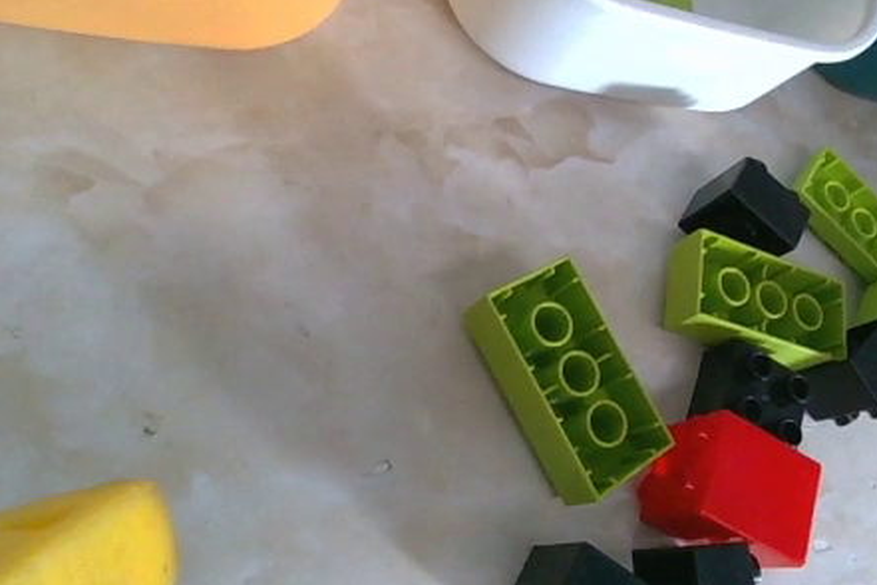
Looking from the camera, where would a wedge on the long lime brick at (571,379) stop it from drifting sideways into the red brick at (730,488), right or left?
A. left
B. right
B.
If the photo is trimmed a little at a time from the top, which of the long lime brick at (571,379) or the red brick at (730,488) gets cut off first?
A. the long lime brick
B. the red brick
A.
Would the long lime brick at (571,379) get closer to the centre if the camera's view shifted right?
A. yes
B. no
A.
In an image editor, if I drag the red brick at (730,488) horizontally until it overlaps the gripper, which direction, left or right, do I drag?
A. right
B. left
B.
